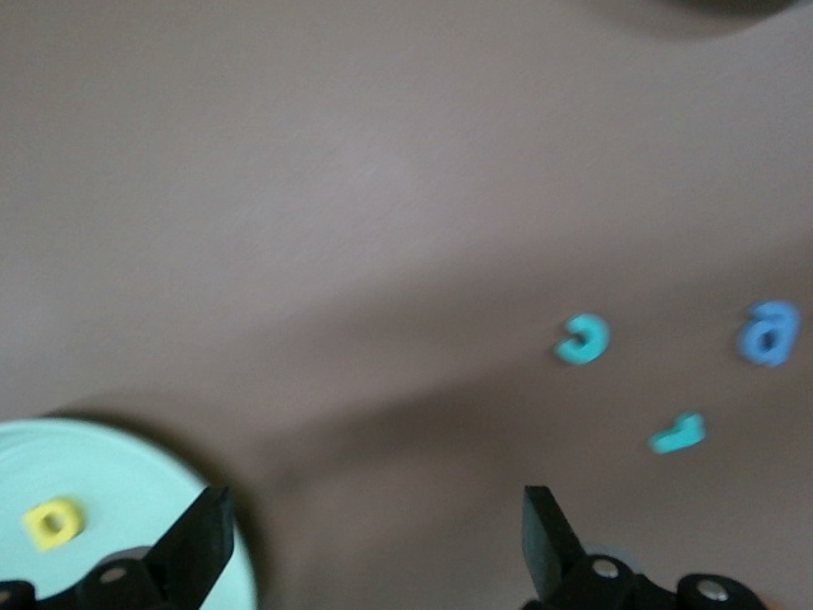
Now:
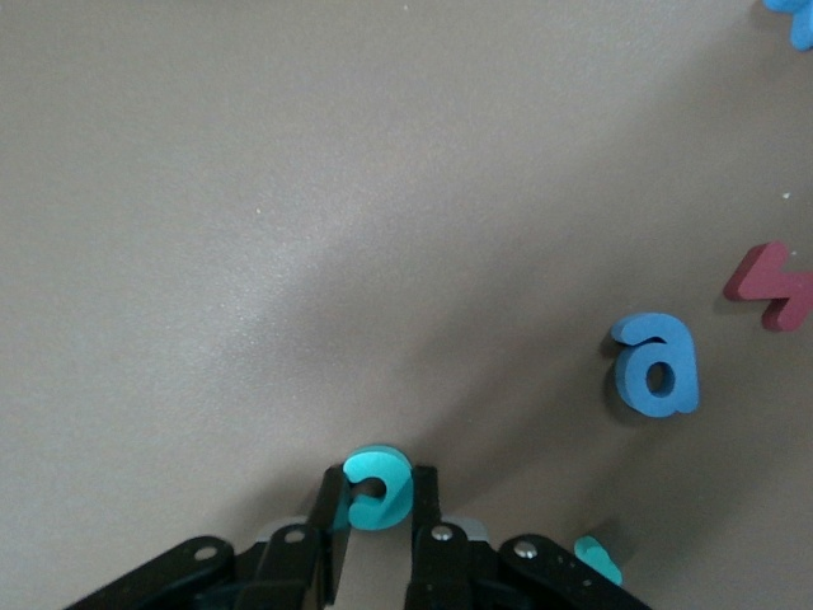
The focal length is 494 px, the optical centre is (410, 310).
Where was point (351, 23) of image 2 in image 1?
[684, 72]
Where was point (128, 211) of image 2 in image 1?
[516, 133]
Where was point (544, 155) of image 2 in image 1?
[756, 192]
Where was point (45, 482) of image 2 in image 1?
[409, 269]
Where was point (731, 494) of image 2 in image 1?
[772, 423]
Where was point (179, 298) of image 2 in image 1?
[524, 194]
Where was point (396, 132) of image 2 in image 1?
[681, 147]
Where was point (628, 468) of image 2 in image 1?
[723, 386]
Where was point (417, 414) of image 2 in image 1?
[625, 311]
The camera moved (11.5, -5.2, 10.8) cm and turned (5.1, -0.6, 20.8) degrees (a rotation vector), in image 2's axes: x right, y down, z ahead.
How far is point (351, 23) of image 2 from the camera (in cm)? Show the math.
In image 1: (684, 72)
Lens distortion: small
With the camera's turn undone = (684, 72) rotated by (-5.1, 0.6, -20.8) degrees = (587, 44)
Shift in x = 587 − 351 = 236 px
Pixels from centre = 587 − 410 = 177 px
Depth = (focal length × move right − pixels from centre × move ahead) ÷ shift = (494 × 11.5 − 177 × 10.8) ÷ 236 = (5681 − 1911.6) ÷ 236 = 3769.4 ÷ 236 = 16.0 cm
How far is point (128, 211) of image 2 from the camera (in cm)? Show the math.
In image 1: (516, 133)
Lens distortion: small
With the camera's turn undone = (516, 133) rotated by (-5.1, 0.6, -20.8) degrees = (458, 154)
Shift in x = 458 − 128 = 330 px
Pixels from centre = 458 − 410 = 48 px
Depth = (focal length × move right − pixels from centre × move ahead) ÷ shift = (494 × 11.5 − 48 × 10.8) ÷ 330 = (5681 − 518.4) ÷ 330 = 5162.6 ÷ 330 = 15.6 cm
